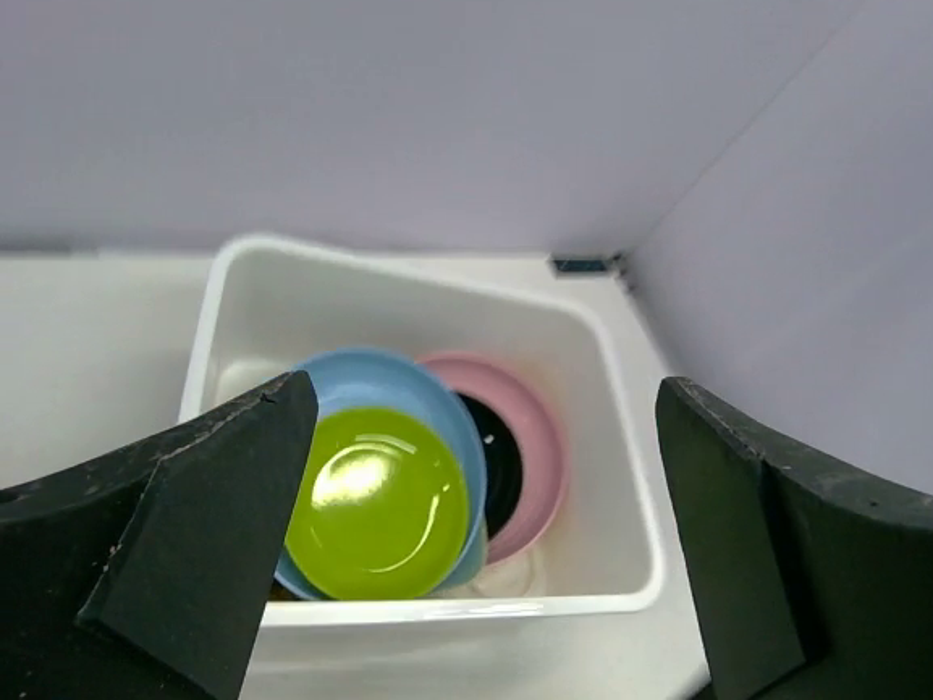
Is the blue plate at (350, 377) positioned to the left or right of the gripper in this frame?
left

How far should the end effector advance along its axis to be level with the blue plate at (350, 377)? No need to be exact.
21 cm

